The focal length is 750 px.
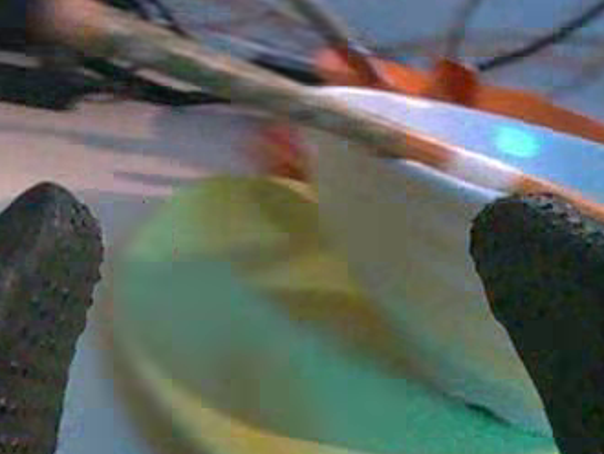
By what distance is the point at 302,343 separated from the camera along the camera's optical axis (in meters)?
0.20

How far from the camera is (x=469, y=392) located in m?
0.18

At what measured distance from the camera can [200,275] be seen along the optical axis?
0.711 feet

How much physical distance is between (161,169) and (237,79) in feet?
0.72

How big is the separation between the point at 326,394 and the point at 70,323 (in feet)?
0.32

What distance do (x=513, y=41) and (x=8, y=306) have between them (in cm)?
56.4

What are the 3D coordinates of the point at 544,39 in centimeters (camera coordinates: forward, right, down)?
(54.0, 17.3, -13.5)

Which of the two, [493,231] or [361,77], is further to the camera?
[361,77]

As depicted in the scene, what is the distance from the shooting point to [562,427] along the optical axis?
8.8 cm

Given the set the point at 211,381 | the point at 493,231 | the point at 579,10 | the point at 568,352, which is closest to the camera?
the point at 568,352

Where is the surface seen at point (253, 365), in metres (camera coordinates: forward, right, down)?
(0.182, -0.012, 0.033)

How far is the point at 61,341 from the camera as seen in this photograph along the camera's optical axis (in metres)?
0.09

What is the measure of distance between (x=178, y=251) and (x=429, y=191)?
0.338 ft

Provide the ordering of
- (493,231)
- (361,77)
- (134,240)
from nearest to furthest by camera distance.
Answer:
(493,231), (134,240), (361,77)

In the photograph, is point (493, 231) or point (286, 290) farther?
point (286, 290)

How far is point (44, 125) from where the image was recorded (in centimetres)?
36.2

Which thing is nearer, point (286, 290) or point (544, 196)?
point (544, 196)

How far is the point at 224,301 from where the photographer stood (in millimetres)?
208

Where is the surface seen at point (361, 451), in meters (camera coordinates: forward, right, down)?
(0.162, 0.012, 0.047)

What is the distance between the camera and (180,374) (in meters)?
0.17

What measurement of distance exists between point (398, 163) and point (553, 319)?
58mm

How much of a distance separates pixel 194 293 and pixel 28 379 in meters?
0.13

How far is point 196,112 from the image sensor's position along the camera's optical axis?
1.476ft
